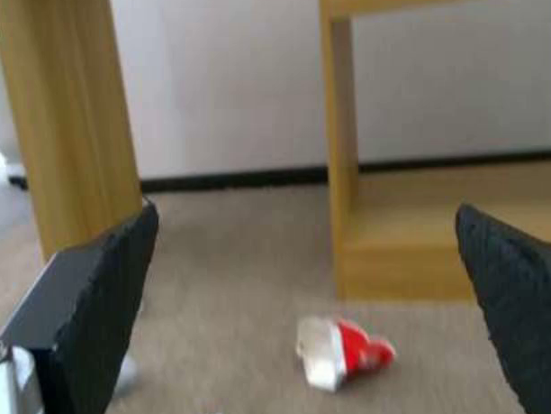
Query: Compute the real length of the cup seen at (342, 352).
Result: 14 cm.
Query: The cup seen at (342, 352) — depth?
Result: 61 cm.
